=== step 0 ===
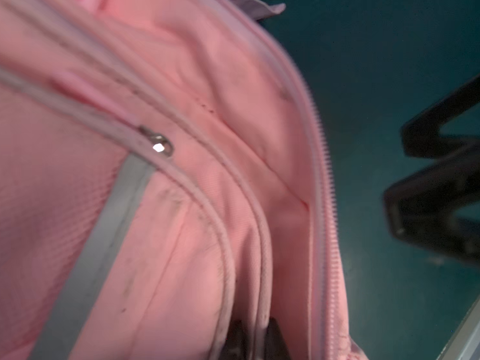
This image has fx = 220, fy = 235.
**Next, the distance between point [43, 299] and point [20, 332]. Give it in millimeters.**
10 mm

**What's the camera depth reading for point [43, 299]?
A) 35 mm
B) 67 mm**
B

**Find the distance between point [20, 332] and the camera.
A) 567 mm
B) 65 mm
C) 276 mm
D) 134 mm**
B

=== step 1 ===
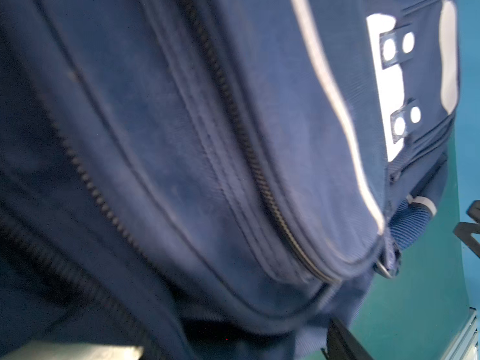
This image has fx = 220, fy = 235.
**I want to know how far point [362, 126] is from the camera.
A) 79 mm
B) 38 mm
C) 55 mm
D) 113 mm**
D

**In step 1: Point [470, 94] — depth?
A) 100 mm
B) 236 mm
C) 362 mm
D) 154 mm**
C

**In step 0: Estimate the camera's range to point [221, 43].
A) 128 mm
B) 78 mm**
B

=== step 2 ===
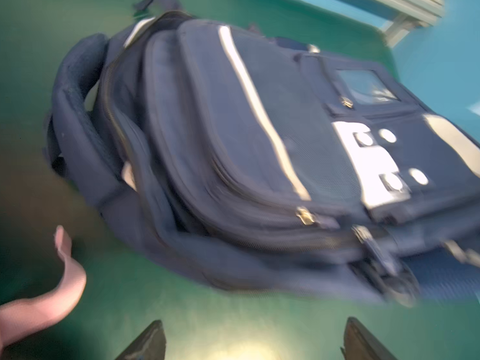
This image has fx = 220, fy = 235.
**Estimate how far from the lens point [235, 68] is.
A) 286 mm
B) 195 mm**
B

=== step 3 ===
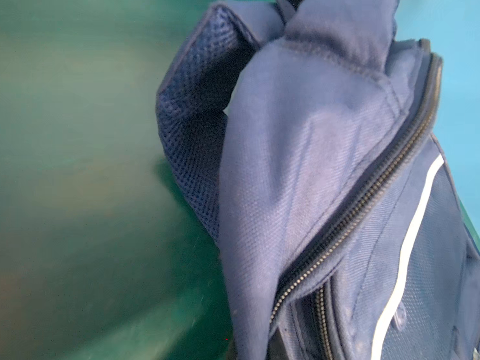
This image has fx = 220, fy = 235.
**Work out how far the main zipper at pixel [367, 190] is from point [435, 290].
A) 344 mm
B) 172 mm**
B

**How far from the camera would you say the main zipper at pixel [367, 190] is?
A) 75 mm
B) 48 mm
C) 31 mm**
A

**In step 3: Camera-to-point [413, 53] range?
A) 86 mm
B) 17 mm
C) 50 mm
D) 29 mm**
A

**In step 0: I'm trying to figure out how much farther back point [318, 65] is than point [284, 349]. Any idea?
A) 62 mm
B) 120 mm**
B

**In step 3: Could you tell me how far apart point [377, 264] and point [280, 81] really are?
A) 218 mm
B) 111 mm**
B

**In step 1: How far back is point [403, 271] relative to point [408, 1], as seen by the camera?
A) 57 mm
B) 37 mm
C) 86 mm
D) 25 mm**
C

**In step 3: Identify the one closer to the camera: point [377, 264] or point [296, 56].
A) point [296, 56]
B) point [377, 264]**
A

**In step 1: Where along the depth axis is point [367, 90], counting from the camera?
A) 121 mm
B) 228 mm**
A

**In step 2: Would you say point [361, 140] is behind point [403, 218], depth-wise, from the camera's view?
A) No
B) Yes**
B

